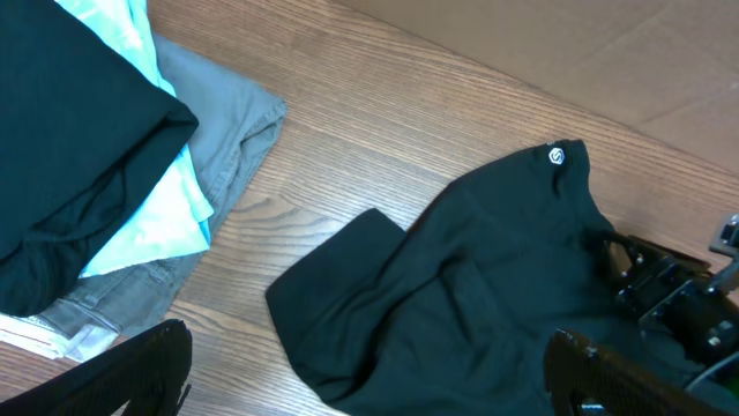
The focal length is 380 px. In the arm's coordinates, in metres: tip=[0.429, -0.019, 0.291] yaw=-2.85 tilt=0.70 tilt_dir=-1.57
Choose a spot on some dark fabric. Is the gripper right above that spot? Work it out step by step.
Dark fabric: pixel (98, 128)
Spot straight below the gripper: (300, 301)
Error right in the image ≈ -0.146 m
Error up in the image ≈ 0.117 m
Image right, in the arm's axes = (cos(yaw), sin(yaw)) = (cos(-2.85), sin(-2.85)) = (-0.958, -0.287)
Image up, in the arm's axes = (-sin(yaw), cos(yaw)) = (0.287, -0.958)
Move = error right × image right + error up × image up = -0.146 × (-0.958, -0.287) + 0.117 × (0.287, -0.958) = (0.173, -0.070) m
Goal = tip + move = (0.429, -0.019) + (0.173, -0.070) = (0.602, -0.089) m
Distance to move = √(0.173² + (-0.070)²) = 0.187 m
Lined up (within 0.02 m)? 0.187 ≥ 0.02, so no
